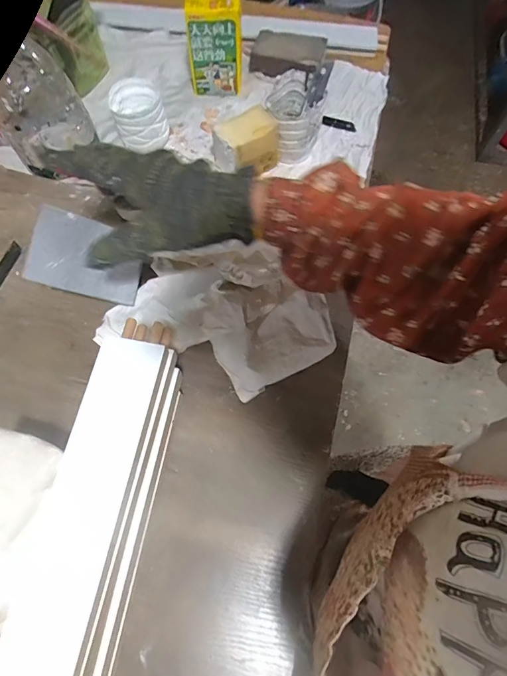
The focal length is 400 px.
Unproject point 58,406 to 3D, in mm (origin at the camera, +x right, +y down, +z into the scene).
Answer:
(-185, 65, 376)

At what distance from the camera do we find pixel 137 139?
476 millimetres

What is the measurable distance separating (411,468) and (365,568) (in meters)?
0.084

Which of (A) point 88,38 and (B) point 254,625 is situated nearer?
(B) point 254,625

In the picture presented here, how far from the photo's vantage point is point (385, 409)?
4.084 feet

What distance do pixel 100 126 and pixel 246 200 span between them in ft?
1.184

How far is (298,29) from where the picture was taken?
0.563 metres

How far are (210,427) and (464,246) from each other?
26.0 cm

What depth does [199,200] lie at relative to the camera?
0.280 meters

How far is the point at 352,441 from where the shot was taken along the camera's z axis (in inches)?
49.15

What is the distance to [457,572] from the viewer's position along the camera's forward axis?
0.187 meters

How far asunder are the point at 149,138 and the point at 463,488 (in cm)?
48.0

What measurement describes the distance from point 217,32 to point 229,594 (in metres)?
0.591

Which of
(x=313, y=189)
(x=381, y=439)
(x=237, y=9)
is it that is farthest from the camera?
(x=381, y=439)

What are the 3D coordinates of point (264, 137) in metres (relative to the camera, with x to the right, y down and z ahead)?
(0.012, -0.226, 0.448)

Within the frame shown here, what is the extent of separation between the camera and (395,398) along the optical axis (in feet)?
4.045

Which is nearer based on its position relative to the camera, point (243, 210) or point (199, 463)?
point (243, 210)

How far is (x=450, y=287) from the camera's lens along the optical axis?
269 mm

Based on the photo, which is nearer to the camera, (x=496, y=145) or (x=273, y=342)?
(x=273, y=342)

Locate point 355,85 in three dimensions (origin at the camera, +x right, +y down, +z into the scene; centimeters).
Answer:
(14.0, -34.8, 54.8)

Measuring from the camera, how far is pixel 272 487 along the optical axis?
1.162 feet

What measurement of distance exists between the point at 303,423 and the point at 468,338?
0.539 ft

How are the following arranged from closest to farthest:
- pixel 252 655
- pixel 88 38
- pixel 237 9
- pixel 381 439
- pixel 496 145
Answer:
pixel 252 655 → pixel 237 9 → pixel 88 38 → pixel 381 439 → pixel 496 145
